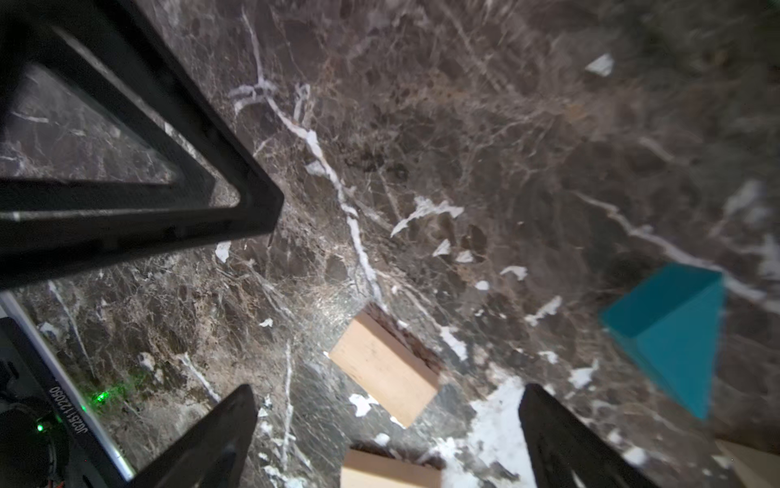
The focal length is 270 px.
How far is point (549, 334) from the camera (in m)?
0.148
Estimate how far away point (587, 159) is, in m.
0.138
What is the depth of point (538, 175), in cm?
14.3
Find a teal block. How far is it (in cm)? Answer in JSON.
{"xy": [662, 322], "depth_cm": 11.1}
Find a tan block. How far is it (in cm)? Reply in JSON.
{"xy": [391, 373], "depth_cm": 15.4}
